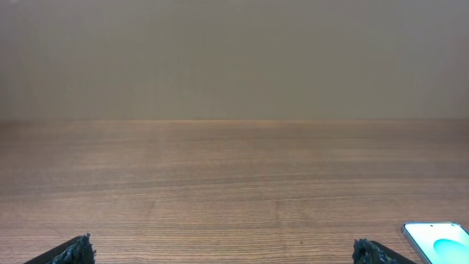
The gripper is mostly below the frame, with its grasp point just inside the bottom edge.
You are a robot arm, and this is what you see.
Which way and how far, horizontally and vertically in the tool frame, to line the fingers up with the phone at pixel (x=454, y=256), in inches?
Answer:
It's 9.5 in to the right and 6.2 in down in the gripper's frame.
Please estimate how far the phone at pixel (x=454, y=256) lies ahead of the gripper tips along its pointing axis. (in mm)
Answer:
Around 149 mm to go.
